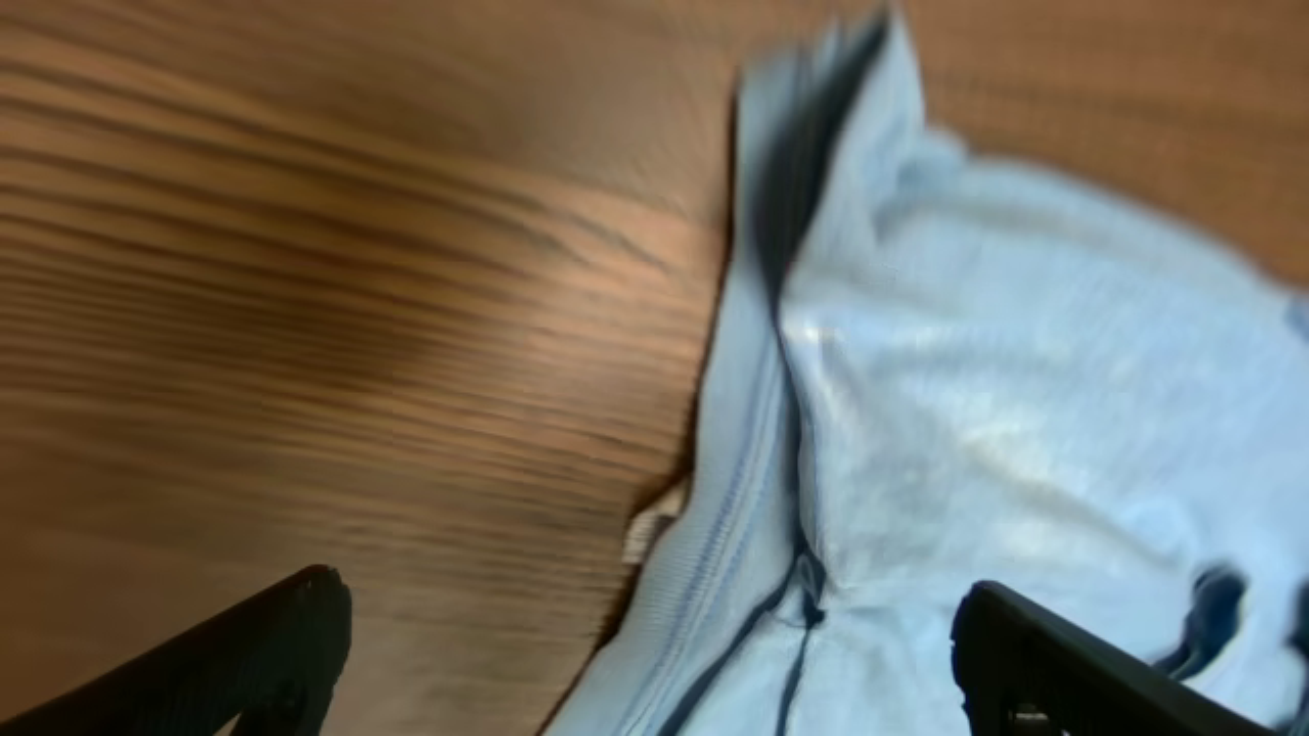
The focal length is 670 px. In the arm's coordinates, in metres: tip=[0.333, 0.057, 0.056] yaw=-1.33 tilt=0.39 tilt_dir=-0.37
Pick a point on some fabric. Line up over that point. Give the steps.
Fabric: at (1007, 395)
Spot straight below the gripper: (589, 473)
Error right in the image: about 0.103 m
Error up in the image: about 0.018 m
Image right, in the arm's axes = (cos(yaw), sin(yaw)) = (cos(-1.33), sin(-1.33)) = (0.238, -0.971)
Image up, in the arm's axes = (-sin(yaw), cos(yaw)) = (0.971, 0.238)
Move = error right * image right + error up * image up = 0.103 * (0.238, -0.971) + 0.018 * (0.971, 0.238) = (0.042, -0.096) m
Target = tip + move = (0.333, 0.057) + (0.042, -0.096) = (0.375, -0.039) m
Length of the move = sqrt(0.042^2 + (-0.096)^2) = 0.105 m
Lined up to begin with (within 0.02 m)? 0.105 >= 0.02, so no
